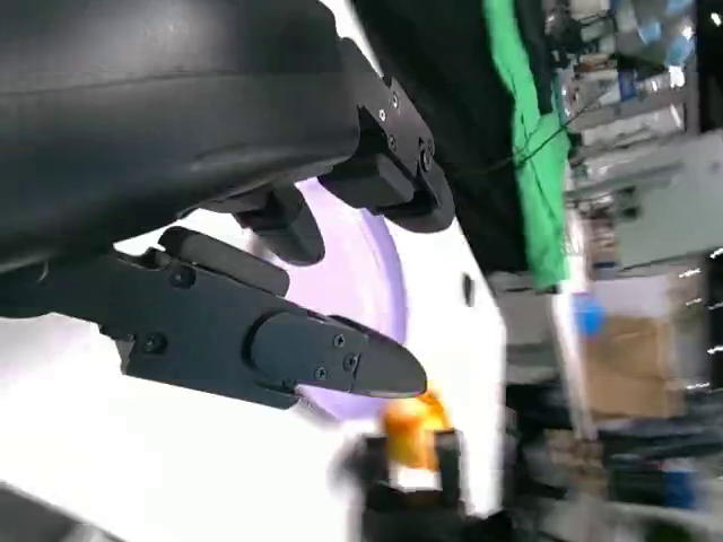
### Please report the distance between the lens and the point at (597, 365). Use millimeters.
1158

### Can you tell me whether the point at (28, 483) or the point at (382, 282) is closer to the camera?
point at (28, 483)

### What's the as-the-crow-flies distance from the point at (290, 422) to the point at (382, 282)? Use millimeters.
172

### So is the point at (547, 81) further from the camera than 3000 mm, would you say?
no

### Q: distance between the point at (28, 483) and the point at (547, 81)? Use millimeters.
1169

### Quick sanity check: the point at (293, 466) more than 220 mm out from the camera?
yes

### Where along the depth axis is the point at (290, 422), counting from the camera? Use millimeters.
318

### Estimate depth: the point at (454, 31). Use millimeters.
735

